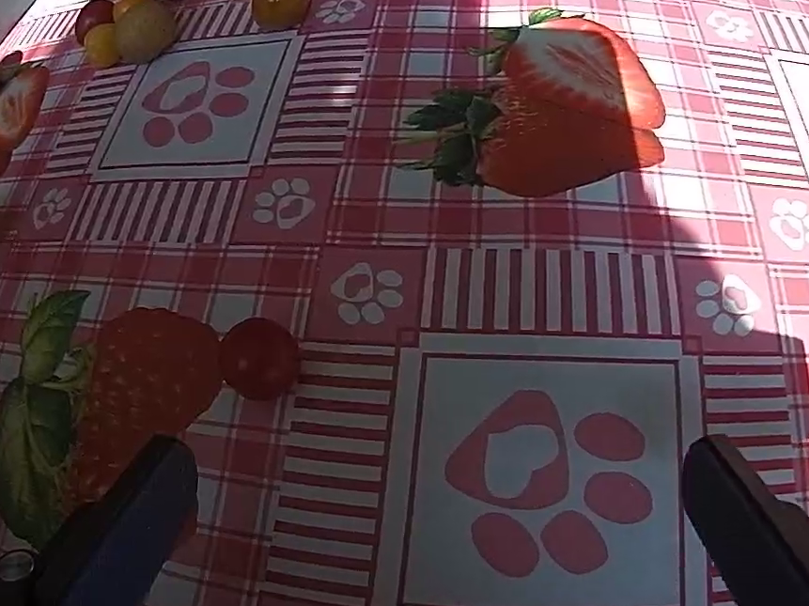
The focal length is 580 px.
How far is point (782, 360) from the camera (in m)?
0.132
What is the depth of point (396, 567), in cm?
11.7
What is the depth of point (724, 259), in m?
0.147
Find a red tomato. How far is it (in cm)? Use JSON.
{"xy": [260, 354], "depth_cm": 13.0}
